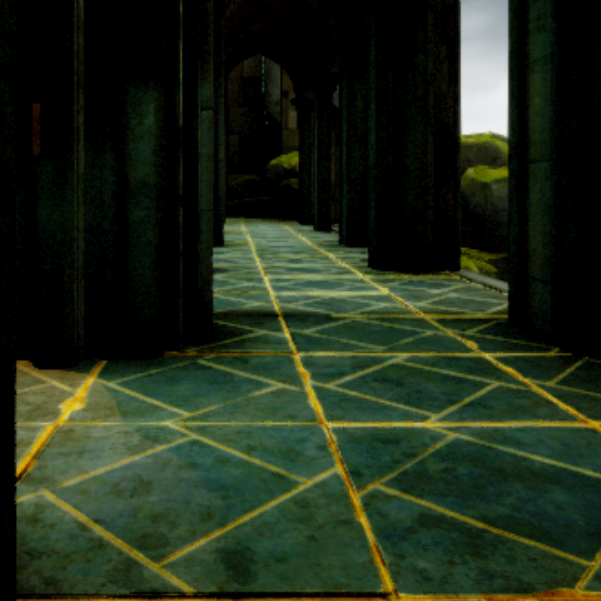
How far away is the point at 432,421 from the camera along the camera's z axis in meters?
2.44

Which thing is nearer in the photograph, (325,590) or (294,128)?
(325,590)

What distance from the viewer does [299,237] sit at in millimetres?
11154

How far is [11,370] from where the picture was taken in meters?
0.93

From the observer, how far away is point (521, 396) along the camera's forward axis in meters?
2.77

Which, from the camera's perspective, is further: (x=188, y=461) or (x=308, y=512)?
(x=188, y=461)

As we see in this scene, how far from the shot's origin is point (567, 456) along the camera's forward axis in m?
2.20

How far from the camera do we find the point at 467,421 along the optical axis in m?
2.46

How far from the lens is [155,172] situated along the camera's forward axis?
294 cm

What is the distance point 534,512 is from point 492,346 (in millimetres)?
1850

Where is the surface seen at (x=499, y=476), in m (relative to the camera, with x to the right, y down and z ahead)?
(0.60, 0.52, 2.03)

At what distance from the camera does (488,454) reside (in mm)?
2181

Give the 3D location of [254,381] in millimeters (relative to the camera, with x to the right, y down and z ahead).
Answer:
(-231, 354, 2824)

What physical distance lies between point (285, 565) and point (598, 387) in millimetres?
1988

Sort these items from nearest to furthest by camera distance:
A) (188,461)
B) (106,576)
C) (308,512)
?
1. (106,576)
2. (308,512)
3. (188,461)

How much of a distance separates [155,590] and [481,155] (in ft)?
56.1

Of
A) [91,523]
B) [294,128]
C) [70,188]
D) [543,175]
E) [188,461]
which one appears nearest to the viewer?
[91,523]

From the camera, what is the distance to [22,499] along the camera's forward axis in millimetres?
1714

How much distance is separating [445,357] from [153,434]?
1.73 m

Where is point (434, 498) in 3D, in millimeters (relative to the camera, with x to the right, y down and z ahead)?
(370, 544, 1876)

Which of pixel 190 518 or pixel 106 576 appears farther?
pixel 190 518

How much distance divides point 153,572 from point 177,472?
1.57ft

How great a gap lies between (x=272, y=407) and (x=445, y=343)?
1.44m
